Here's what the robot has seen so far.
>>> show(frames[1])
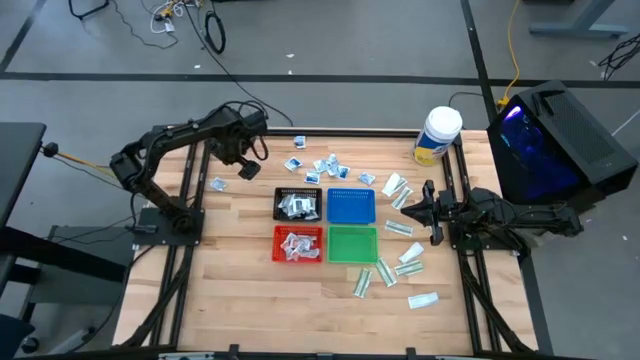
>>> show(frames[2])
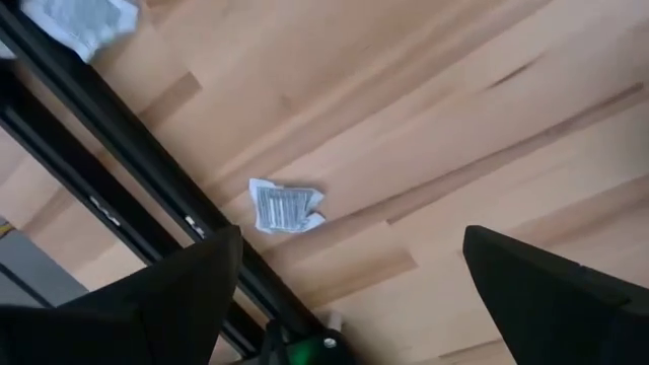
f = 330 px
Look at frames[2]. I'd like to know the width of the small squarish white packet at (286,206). 4.5 cm
